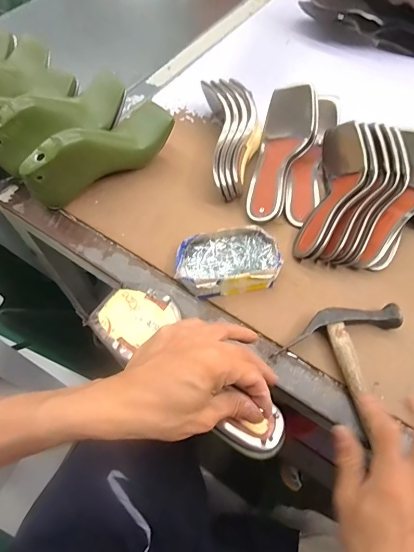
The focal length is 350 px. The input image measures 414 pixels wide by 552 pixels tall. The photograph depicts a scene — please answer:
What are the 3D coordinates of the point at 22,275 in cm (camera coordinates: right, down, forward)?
(-70.4, -0.1, 133.7)

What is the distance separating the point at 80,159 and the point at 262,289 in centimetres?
28.7

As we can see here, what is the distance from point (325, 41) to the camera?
0.727 meters

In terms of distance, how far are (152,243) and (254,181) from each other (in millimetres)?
175

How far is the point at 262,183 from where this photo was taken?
508 millimetres

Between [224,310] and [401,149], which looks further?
[401,149]

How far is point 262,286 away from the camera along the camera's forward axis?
1.458 feet

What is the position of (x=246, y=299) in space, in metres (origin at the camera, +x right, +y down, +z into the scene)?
(0.049, 0.029, 0.438)

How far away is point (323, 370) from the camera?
39.9 cm

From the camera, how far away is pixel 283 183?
501mm

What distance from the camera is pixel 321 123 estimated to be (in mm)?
539

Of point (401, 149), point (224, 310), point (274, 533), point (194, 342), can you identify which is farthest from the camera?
point (274, 533)

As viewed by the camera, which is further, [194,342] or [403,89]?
[403,89]

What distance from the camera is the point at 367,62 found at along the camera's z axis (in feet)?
2.350

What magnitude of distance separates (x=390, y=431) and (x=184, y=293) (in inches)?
10.16

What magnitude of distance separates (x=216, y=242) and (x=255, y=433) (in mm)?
249

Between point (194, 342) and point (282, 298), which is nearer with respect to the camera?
point (194, 342)

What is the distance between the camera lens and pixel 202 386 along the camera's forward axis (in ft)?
0.832

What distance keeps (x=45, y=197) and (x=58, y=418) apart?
1.069ft

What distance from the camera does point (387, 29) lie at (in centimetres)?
68.7

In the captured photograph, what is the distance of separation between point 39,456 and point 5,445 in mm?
799

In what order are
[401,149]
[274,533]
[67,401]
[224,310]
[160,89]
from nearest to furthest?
[67,401], [224,310], [401,149], [274,533], [160,89]

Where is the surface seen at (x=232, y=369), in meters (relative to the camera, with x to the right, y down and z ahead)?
(0.019, 0.070, 0.265)
